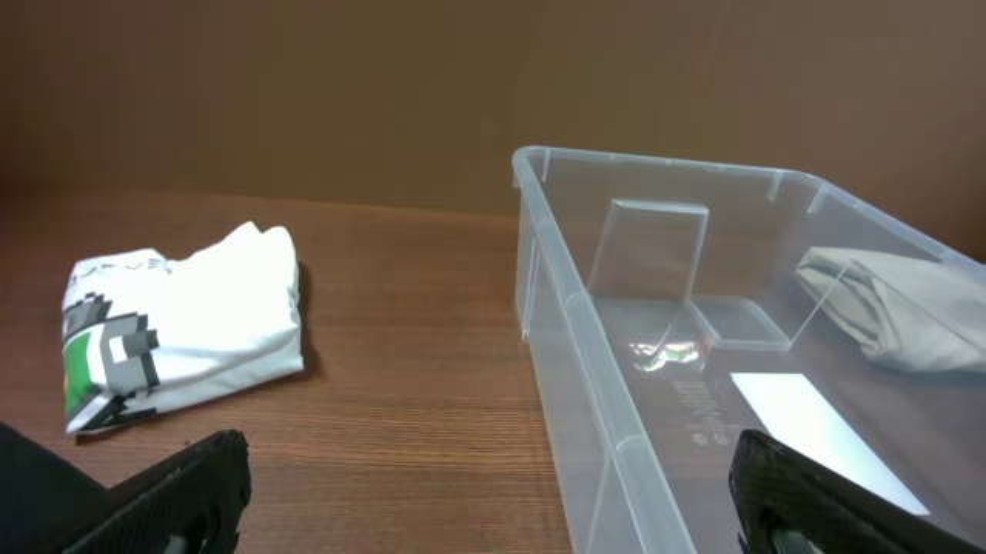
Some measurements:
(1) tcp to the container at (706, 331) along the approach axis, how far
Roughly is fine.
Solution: Around 30cm forward.
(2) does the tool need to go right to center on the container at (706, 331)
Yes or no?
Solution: yes
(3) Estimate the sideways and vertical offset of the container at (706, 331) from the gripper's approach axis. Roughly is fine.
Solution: The gripper should go 19cm right and 16cm down.
